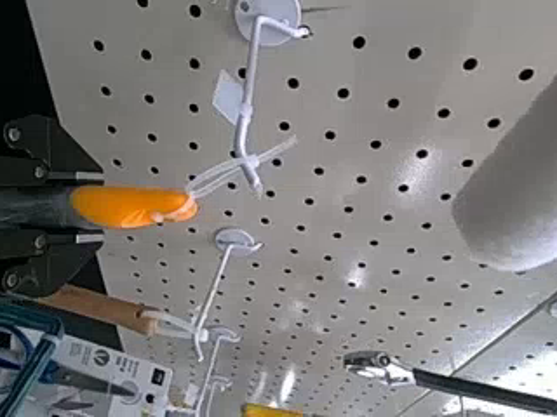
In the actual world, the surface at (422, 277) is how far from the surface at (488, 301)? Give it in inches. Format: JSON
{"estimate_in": 2.5}
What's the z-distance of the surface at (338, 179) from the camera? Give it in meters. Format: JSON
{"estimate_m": 0.256}
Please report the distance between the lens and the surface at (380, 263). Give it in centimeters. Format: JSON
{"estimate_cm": 31.0}
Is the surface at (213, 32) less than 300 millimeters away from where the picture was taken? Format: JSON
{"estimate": true}
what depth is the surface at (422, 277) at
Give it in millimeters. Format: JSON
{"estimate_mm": 316}
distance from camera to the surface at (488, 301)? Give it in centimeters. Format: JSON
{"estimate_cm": 32.8}
